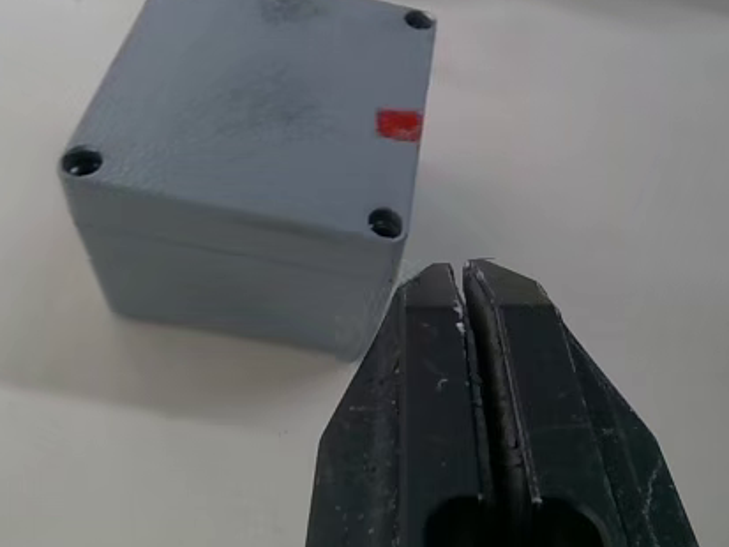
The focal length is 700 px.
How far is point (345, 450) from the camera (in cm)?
6.4
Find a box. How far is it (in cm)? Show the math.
Position in the image: (249, 142)
Edge pixels: (79, 123), (413, 190)
Apparent size = √((413 − 79)² + (190 − 123)²) = 341 px
Real size ≈ 7.0 cm
Distance from the camera = focal length × real size ÷ apparent size = 700 × 7.0 ÷ 341 = 14.4 cm
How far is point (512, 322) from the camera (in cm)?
7.5
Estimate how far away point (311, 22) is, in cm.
17.6
